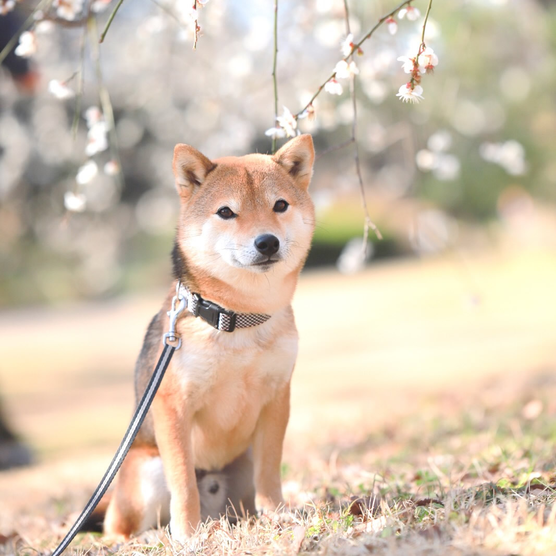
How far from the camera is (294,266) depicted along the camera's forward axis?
9.43 ft

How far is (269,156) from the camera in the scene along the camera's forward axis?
308cm

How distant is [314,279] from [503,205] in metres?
5.50

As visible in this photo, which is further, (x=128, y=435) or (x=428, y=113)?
(x=428, y=113)

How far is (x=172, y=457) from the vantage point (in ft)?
9.07

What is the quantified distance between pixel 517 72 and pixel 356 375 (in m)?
7.19

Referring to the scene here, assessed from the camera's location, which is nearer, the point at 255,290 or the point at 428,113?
the point at 255,290

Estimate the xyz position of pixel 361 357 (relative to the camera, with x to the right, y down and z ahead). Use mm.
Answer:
(1274, 1218, 10453)

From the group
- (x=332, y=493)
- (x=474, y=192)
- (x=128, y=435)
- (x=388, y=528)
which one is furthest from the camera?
(x=474, y=192)

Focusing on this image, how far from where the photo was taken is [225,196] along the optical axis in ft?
9.36

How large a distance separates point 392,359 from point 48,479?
19.4 ft

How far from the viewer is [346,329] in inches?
507

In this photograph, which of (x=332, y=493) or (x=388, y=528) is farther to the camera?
(x=332, y=493)

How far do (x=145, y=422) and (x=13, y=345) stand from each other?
1173 centimetres

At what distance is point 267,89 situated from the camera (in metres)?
7.69

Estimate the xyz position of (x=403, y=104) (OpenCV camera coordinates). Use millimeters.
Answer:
(1026, -1419, 5609)

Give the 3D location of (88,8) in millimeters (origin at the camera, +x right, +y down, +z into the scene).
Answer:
(-897, -1276, 3234)

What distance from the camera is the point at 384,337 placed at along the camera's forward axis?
1173 centimetres

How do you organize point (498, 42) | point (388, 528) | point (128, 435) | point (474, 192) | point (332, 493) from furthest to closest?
point (474, 192), point (498, 42), point (332, 493), point (128, 435), point (388, 528)

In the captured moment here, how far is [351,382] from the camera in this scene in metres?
8.93

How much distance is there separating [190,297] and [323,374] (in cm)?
703

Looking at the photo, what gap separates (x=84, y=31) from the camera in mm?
3182

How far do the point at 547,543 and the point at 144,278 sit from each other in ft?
57.7
